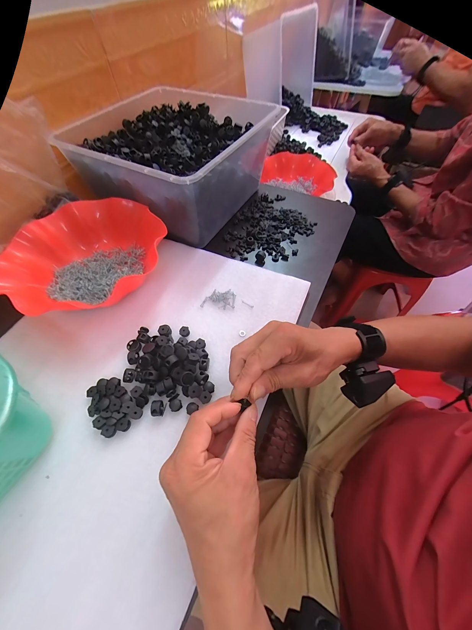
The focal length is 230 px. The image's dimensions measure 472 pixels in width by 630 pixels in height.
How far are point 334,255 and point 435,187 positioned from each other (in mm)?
520

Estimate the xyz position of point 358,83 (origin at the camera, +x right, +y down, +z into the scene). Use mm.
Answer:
(607, -1146, 1156)

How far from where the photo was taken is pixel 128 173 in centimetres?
34.3

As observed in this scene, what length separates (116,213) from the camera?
40.8 cm

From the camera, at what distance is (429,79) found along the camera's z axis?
3.680 ft

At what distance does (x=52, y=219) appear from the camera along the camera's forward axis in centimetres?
37.4

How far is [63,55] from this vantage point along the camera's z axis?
369 millimetres

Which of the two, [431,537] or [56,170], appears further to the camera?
[56,170]

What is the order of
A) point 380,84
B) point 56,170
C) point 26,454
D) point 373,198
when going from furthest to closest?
point 380,84
point 373,198
point 56,170
point 26,454

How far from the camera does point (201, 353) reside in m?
0.296

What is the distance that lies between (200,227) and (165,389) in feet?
0.858

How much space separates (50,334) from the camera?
0.335 meters

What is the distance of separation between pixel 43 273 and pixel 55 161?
18.8cm

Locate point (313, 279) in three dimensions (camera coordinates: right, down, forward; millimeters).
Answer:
(131, -59, 392)

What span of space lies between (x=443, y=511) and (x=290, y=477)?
0.937 ft

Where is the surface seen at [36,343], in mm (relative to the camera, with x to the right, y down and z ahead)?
(-279, 40, 327)

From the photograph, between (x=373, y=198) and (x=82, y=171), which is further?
(x=373, y=198)

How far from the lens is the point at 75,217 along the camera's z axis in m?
0.399

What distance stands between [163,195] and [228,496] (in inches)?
14.66

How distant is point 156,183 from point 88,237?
180 mm

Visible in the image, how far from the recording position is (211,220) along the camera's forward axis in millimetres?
421

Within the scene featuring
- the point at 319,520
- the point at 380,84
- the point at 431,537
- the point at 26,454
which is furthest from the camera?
the point at 380,84

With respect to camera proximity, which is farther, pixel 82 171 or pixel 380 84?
pixel 380 84
